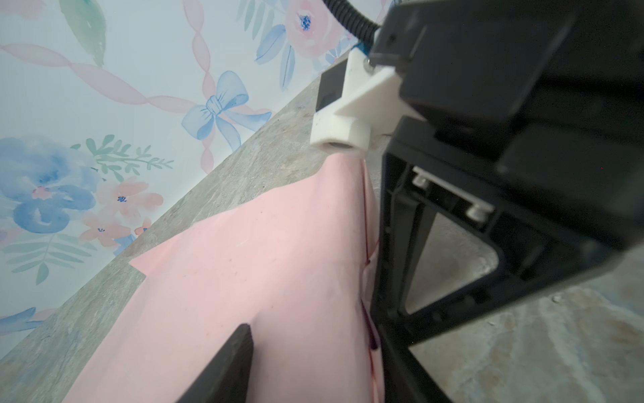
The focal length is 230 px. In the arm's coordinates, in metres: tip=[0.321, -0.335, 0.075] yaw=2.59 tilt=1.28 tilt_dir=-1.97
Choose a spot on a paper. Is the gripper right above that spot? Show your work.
Paper: at (261, 261)
Spot straight below the gripper: (317, 332)
Error right in the picture ≈ -0.026 m
Error up in the picture ≈ 0.033 m
Picture right, in the arm's axes = (cos(yaw), sin(yaw)) = (cos(2.59), sin(2.59)) = (-0.852, 0.524)
Picture up, in the arm's axes = (-sin(yaw), cos(yaw)) = (-0.524, -0.852)
Move = error right × picture right + error up × picture up = -0.026 × (-0.852, 0.524) + 0.033 × (-0.524, -0.852) = (0.005, -0.042) m
New position = tip + move = (0.321, -0.335) + (0.005, -0.042) = (0.326, -0.377) m
Length of the move = √(0.005² + (-0.042)²) = 0.042 m
Lined up (within 0.02 m)? 0.042 ≥ 0.02, so no
